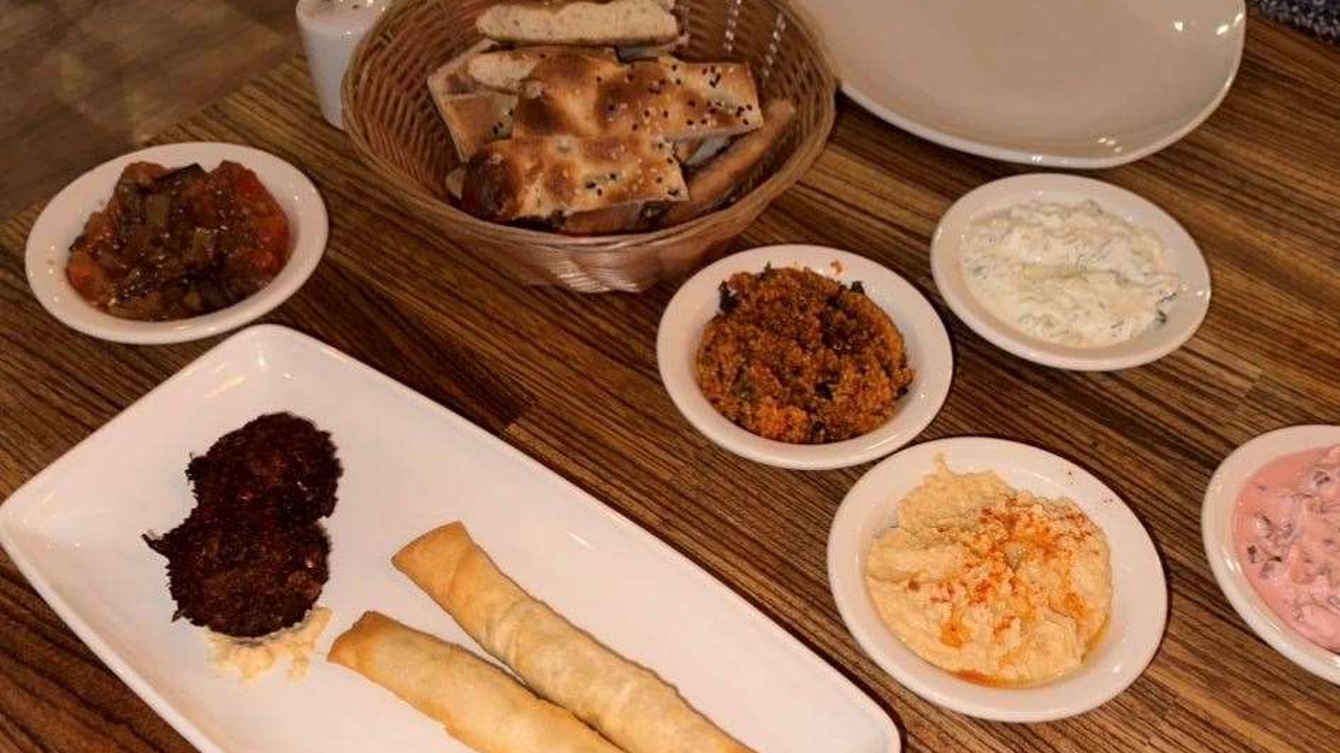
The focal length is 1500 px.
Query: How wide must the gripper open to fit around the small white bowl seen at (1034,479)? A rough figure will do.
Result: roughly 11 centimetres
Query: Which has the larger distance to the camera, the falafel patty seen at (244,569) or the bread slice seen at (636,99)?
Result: the bread slice
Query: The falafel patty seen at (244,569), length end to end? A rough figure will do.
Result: roughly 6 centimetres
